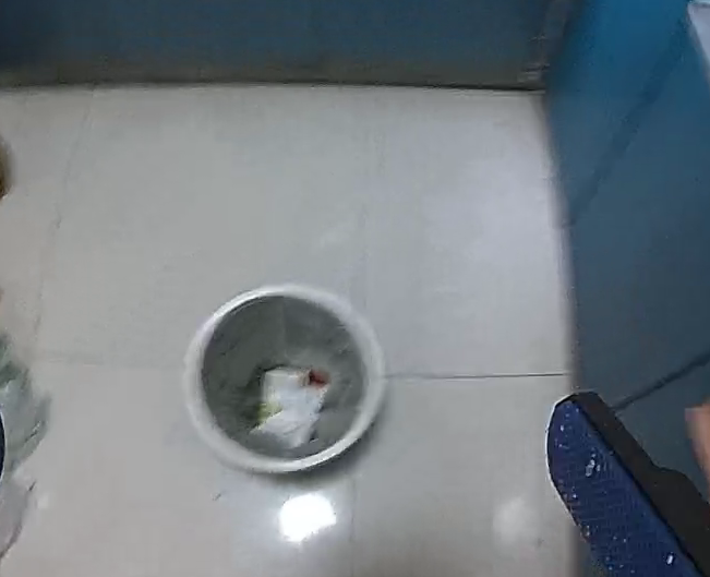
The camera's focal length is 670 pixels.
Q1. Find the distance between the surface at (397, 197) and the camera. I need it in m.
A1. 1.206 meters

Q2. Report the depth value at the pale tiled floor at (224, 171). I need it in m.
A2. 1.217 meters

